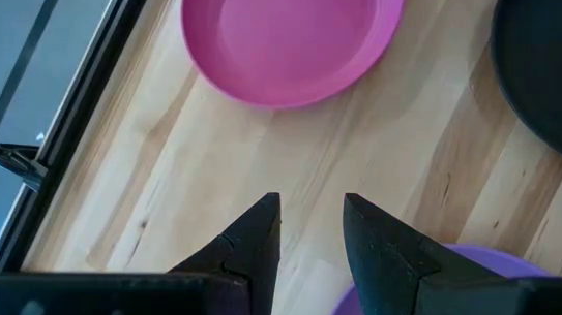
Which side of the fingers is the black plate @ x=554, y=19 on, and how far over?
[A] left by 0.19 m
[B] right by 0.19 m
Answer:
B
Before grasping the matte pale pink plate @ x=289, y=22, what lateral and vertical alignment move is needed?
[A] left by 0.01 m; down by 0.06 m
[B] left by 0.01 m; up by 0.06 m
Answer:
B
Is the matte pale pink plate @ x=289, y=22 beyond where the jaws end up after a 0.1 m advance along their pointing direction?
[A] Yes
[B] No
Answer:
A
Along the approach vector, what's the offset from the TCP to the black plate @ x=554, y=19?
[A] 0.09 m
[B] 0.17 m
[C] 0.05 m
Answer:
B
